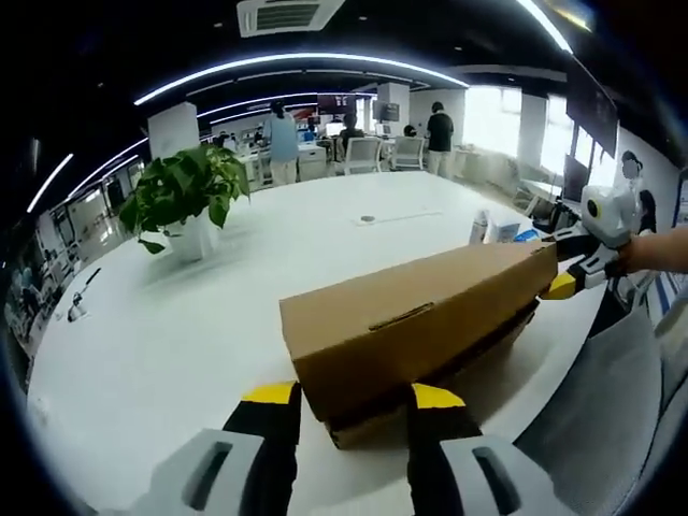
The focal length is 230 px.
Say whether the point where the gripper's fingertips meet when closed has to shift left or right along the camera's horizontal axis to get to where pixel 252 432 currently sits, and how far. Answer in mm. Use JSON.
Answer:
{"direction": "left", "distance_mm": 35}

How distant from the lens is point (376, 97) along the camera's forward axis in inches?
184.03

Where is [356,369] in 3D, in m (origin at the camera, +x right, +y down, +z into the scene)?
(0.001, 0.043, 0.104)

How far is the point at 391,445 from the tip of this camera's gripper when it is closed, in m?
0.149

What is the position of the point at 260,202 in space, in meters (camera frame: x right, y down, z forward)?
(-0.375, -0.307, 0.811)

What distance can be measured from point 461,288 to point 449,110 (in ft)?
19.499

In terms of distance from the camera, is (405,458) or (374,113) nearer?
(405,458)

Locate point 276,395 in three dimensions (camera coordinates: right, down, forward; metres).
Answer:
(-0.036, 0.054, 0.092)

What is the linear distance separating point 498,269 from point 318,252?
0.398 m

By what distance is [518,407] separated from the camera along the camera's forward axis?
7.91 inches

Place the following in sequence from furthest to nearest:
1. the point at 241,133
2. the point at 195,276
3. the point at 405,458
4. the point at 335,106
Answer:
the point at 241,133
the point at 335,106
the point at 195,276
the point at 405,458

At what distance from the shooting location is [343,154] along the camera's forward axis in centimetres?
246.8

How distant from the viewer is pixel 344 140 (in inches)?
89.34

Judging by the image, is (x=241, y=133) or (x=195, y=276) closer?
(x=195, y=276)

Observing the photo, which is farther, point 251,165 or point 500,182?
point 500,182

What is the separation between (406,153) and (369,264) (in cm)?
308.8

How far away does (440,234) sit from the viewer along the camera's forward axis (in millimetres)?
555

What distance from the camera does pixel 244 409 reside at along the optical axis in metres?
0.077

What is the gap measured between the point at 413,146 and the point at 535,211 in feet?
6.236

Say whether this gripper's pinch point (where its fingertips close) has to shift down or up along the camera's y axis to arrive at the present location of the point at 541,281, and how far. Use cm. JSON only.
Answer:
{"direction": "up", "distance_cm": 4.9}

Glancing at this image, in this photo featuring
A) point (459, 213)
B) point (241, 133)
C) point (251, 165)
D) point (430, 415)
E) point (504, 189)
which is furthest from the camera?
point (241, 133)

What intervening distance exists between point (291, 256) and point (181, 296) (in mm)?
270

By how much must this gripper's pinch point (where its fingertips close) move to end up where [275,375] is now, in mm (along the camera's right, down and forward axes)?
(-100, 74, 139)

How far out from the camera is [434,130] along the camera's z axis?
2794 mm

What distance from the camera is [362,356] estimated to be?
0.344 feet

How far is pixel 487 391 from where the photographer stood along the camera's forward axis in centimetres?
22.9

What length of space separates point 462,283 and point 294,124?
2.825 meters
